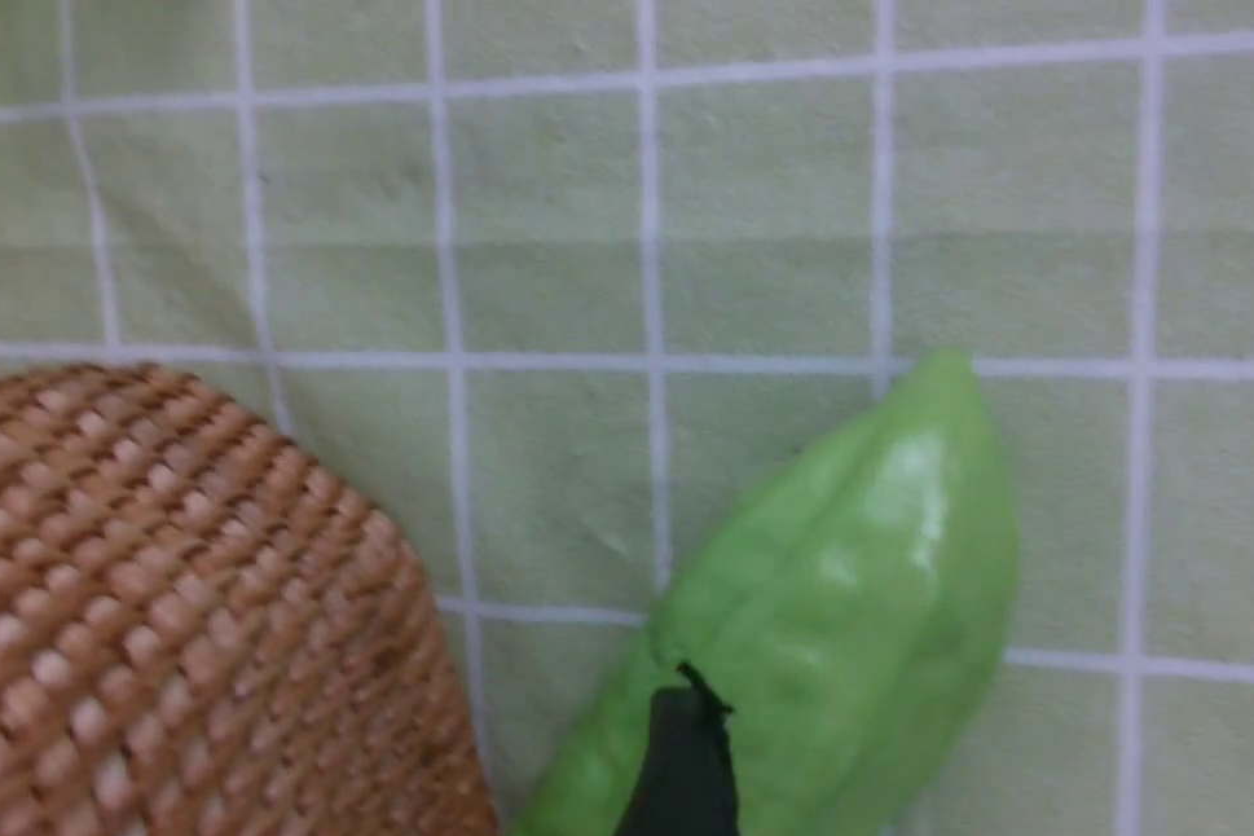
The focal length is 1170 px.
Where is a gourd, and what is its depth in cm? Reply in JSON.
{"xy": [839, 608], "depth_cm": 16.8}
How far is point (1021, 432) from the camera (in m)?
0.190
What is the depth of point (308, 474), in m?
0.223
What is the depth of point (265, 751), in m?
0.174
